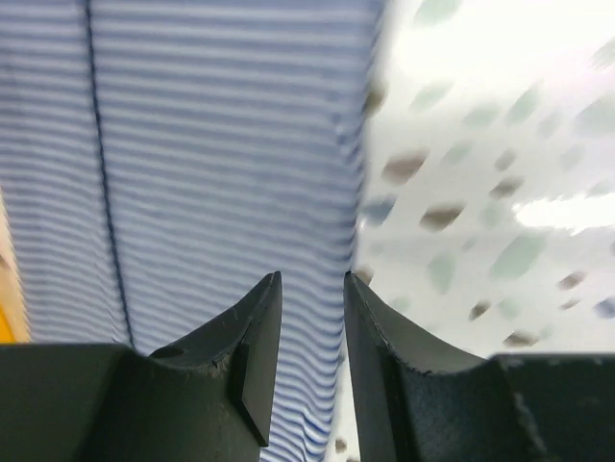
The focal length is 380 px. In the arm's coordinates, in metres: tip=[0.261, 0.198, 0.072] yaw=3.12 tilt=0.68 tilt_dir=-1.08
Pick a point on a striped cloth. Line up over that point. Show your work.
Striped cloth: at (232, 105)
Where the gripper would land: (355, 237)
Error right in the picture ≈ -0.072 m
Error up in the picture ≈ 0.069 m
Picture right, in the arm's axes = (cos(yaw), sin(yaw)) = (cos(3.12), sin(3.12)) = (-1.000, 0.022)
Picture up, in the arm's axes = (-sin(yaw), cos(yaw)) = (-0.022, -1.000)
Move = error right · picture right + error up · picture up = -0.072 · (-1.000, 0.022) + 0.069 · (-0.022, -1.000) = (0.070, -0.071) m
New position = tip + move = (0.261, 0.198) + (0.070, -0.071) = (0.331, 0.127) m
Length of the move = √(0.070² + (-0.071)²) = 0.100 m
Lined up before the move (within 0.02 m)? 0.100 ≥ 0.02, so no
